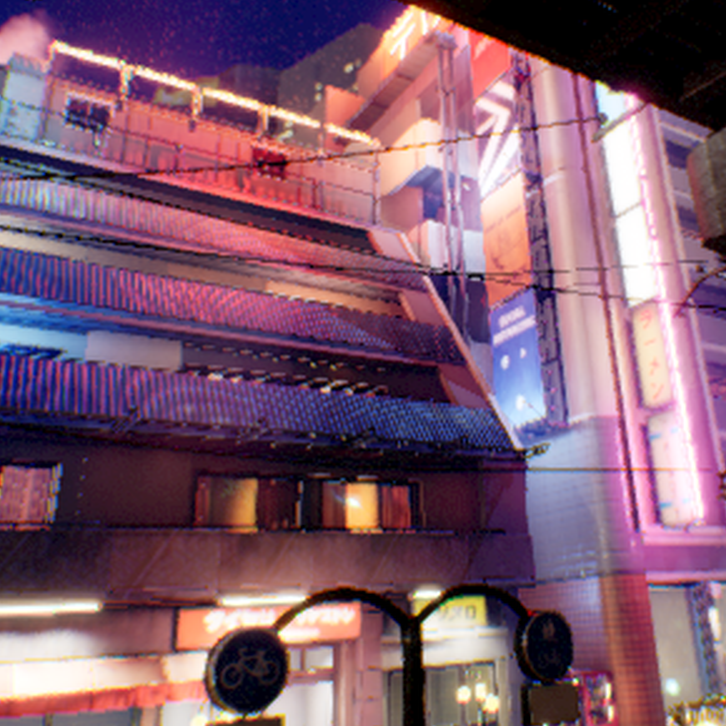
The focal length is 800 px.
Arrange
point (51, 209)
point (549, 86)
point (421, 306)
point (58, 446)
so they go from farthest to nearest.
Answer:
point (549, 86) → point (421, 306) → point (51, 209) → point (58, 446)

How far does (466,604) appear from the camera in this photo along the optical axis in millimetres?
20574

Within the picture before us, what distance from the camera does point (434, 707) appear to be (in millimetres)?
22867

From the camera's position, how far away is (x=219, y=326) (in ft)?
68.8

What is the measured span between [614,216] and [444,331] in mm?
7651

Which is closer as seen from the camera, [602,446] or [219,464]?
[219,464]

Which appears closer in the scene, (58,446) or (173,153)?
(58,446)

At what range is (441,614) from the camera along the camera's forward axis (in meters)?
20.2

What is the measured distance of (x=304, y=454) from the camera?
1997 centimetres

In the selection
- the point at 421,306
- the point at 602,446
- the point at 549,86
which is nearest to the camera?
the point at 602,446

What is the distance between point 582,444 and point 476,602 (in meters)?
6.54

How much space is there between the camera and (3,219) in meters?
21.5

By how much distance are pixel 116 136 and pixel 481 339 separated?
14.6 m

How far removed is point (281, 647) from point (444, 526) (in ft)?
51.4

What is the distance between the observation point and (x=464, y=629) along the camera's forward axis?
797 inches

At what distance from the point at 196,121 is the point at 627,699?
22.5m

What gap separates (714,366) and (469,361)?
11.5 m

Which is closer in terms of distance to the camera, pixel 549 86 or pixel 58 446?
pixel 58 446

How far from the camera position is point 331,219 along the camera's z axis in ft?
93.0

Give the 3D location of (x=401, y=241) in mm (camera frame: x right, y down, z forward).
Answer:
(1507, -4562, 29062)

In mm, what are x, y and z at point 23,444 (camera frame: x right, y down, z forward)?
(-6630, 1452, 17542)

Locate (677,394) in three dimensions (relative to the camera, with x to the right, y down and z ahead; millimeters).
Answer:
(9658, 900, 23764)

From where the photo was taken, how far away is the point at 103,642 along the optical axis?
56.0ft
